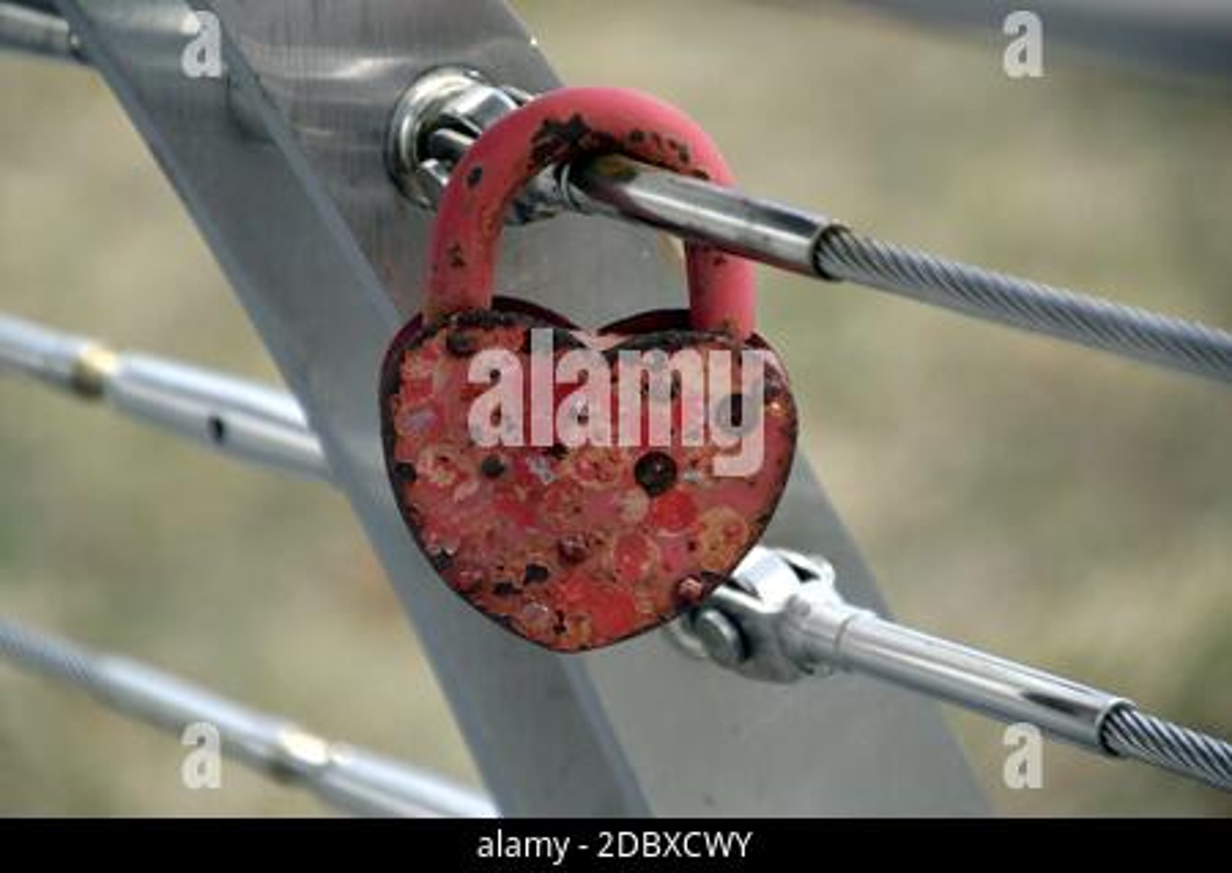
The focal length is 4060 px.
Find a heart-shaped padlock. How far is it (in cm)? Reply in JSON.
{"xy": [579, 411], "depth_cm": 48.0}
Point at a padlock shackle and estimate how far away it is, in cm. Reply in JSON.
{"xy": [562, 146], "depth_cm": 48.5}
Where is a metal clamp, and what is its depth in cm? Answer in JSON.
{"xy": [858, 641], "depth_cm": 52.9}
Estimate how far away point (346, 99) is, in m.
0.510
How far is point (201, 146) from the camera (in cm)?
53.0
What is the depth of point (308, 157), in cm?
50.7
